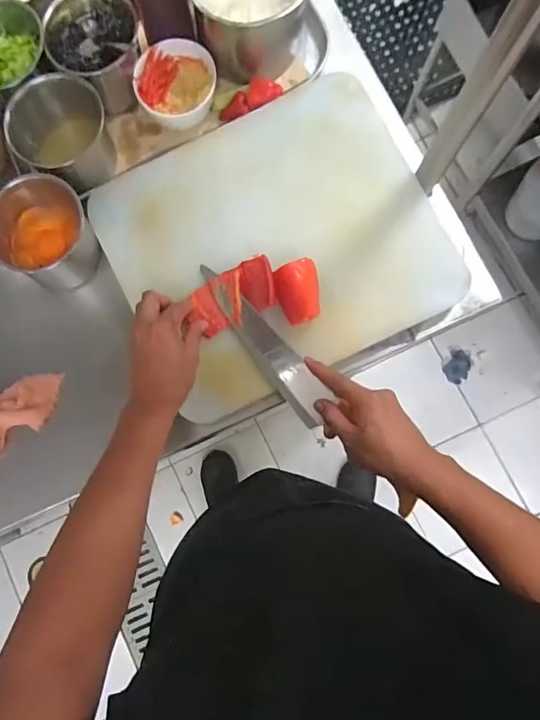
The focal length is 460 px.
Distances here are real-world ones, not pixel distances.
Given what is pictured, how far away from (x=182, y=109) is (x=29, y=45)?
20.6 cm

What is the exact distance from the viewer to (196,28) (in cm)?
60.2

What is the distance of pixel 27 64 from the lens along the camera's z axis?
1.921ft

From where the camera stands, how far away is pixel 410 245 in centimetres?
60.2

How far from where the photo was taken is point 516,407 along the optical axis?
144.5 cm

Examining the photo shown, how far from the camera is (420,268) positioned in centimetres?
59.9

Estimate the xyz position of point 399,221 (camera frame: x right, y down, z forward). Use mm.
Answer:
(156, -170, 606)

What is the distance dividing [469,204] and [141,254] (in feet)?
3.786

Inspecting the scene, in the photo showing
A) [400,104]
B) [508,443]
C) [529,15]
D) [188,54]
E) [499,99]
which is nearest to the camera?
[529,15]

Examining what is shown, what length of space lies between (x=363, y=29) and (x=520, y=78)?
70.5cm

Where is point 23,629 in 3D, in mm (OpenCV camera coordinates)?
(-188, 205, 321)

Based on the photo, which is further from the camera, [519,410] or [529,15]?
[519,410]

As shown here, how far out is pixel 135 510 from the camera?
0.409 metres

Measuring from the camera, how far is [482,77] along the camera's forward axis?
46.7 centimetres

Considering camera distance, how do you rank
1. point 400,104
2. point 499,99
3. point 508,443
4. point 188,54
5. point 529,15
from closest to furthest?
point 529,15, point 188,54, point 499,99, point 508,443, point 400,104

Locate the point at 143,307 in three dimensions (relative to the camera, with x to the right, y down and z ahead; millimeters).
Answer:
(-147, -60, 526)

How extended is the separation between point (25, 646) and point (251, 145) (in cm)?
59.8

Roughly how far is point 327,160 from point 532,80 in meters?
0.797

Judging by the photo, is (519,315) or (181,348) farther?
(519,315)

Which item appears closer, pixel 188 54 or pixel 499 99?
pixel 188 54

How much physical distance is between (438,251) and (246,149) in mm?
275

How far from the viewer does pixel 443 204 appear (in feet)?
2.089

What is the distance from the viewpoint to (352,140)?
616 mm
